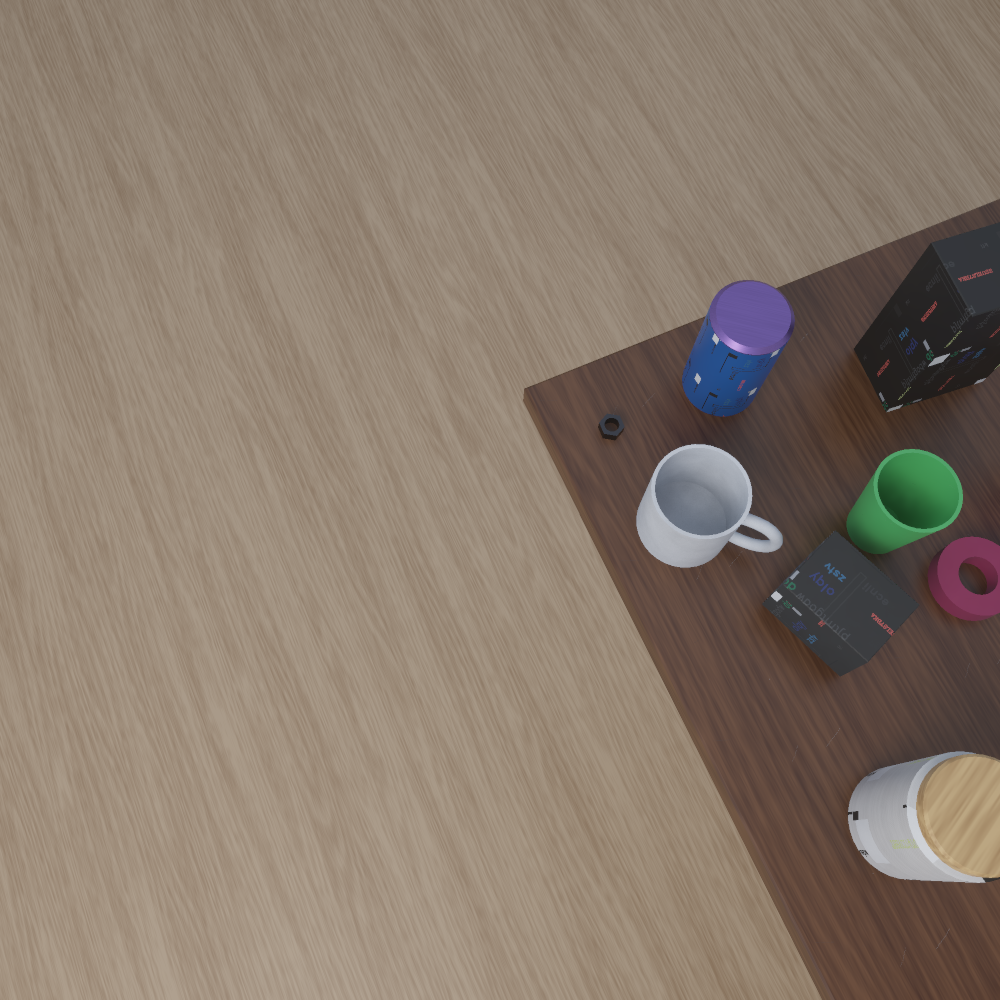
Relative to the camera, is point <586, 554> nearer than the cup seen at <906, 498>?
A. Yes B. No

B

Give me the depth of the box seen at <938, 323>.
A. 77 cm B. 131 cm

A

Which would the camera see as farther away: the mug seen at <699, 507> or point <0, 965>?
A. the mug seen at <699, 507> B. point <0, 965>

B

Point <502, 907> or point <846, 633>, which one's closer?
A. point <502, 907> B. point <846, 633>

B

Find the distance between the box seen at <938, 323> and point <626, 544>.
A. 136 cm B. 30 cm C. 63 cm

B

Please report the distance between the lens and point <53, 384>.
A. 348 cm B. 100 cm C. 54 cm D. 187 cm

D

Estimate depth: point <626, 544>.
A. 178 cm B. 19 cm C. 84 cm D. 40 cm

C

